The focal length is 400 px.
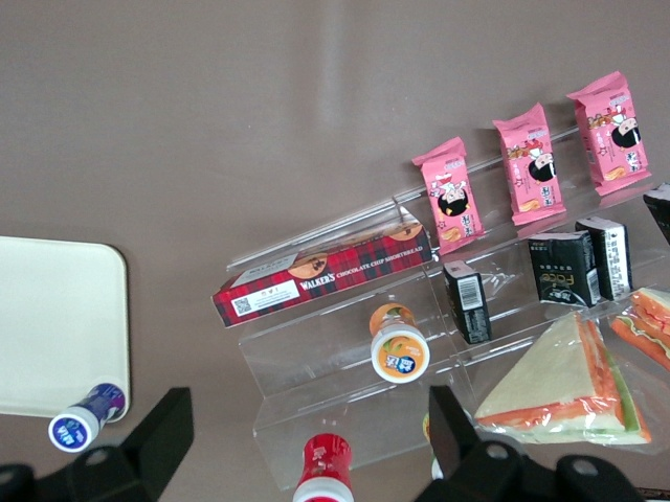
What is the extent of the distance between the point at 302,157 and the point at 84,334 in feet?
1.316

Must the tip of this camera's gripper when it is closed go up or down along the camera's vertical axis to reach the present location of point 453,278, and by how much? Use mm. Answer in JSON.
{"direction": "up", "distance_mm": 27}

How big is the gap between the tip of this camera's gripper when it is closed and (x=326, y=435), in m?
0.294

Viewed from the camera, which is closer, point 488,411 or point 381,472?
point 488,411

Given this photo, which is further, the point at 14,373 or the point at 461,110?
the point at 14,373

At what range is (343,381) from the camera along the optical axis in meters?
0.534

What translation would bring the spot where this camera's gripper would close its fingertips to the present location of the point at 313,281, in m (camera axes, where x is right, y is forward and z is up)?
(-0.018, 0.273, 0.021)

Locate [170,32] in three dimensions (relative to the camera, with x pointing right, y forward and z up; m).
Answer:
(-0.210, 0.495, 0.271)

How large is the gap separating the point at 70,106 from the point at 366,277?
0.442 metres

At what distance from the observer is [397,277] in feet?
1.708

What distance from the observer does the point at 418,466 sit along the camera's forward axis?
0.592 meters

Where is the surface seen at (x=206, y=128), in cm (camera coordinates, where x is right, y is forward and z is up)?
(-17.0, 51.4, 15.8)

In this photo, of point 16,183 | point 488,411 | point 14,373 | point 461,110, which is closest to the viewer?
point 488,411

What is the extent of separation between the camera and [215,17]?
490mm

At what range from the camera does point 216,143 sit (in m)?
0.518

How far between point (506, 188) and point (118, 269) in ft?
1.727

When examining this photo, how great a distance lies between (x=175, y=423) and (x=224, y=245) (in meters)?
0.432

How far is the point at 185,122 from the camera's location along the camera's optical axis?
514 mm

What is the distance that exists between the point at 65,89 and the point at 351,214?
0.400m

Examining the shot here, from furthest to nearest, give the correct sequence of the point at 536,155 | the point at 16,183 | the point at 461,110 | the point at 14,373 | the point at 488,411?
the point at 14,373 > the point at 16,183 > the point at 461,110 > the point at 536,155 > the point at 488,411

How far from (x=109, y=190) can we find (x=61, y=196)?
6.8cm

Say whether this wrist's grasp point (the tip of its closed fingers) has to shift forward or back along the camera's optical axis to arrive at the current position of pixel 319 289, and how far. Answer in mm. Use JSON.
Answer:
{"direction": "forward", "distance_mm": 275}

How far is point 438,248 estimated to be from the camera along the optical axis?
20.09 inches

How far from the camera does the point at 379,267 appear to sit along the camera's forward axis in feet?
1.386

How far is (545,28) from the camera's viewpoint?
1.566 feet

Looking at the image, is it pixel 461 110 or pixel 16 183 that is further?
pixel 16 183

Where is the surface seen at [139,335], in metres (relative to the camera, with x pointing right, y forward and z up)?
(-0.284, 0.571, -0.119)
